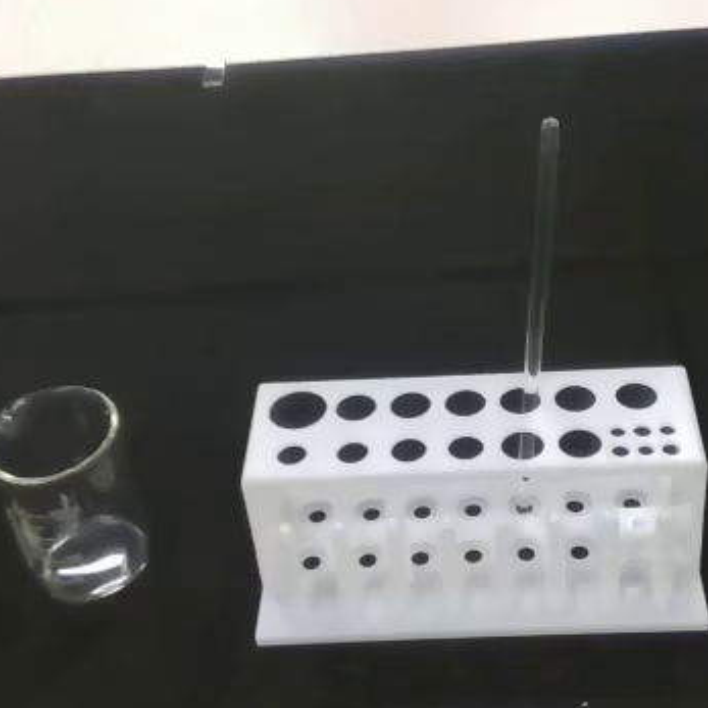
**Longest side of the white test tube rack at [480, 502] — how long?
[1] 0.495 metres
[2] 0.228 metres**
2

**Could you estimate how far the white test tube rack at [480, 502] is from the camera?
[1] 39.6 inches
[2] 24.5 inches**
2

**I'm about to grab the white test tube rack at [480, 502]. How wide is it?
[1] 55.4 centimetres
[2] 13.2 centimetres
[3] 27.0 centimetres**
2

